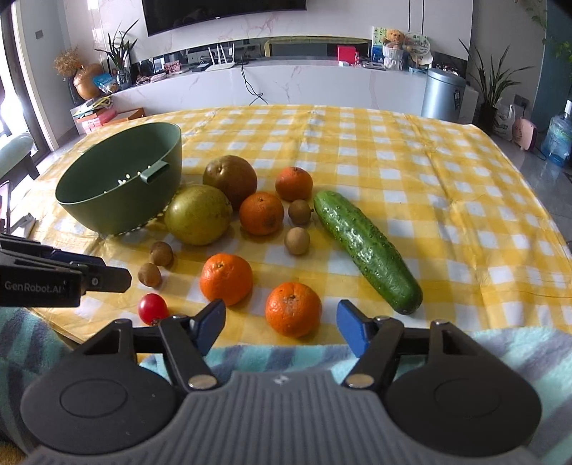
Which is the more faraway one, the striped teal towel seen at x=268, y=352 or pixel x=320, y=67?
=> Pixel x=320, y=67
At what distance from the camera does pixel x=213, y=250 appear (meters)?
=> 0.277 m
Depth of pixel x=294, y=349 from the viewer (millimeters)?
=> 161 mm
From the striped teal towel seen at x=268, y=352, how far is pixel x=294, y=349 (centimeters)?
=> 1.7 cm
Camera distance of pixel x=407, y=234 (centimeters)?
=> 27.4 cm
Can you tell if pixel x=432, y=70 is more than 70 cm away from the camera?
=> Yes
